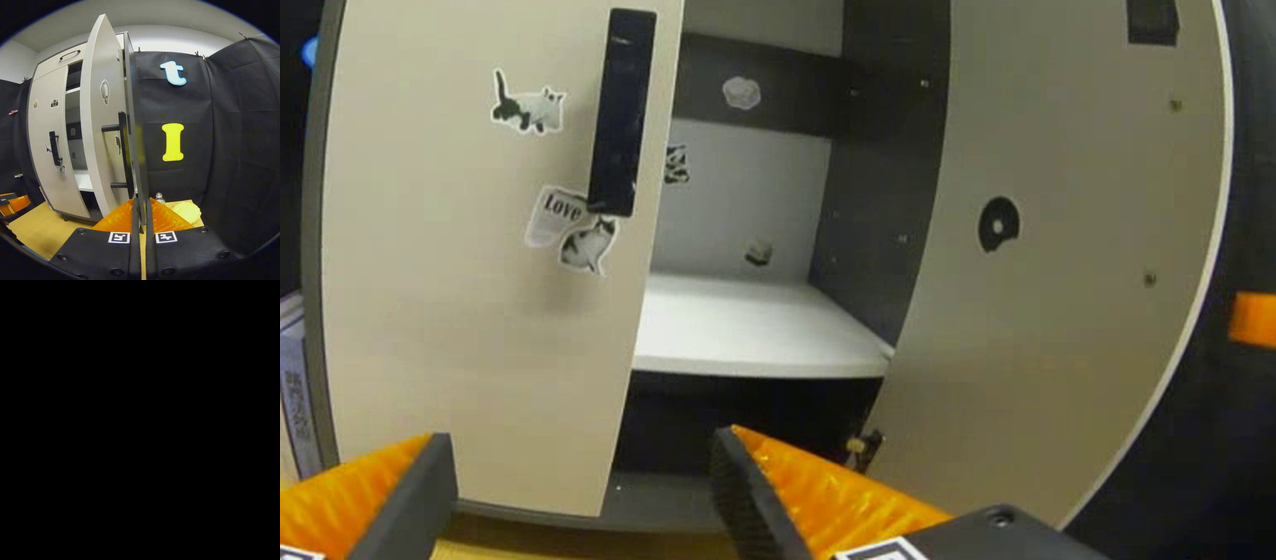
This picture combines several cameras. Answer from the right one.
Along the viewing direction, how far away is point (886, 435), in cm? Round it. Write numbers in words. forty-nine centimetres
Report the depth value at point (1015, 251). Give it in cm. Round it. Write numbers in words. thirty-five centimetres
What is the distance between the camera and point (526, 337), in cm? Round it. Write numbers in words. thirty-seven centimetres
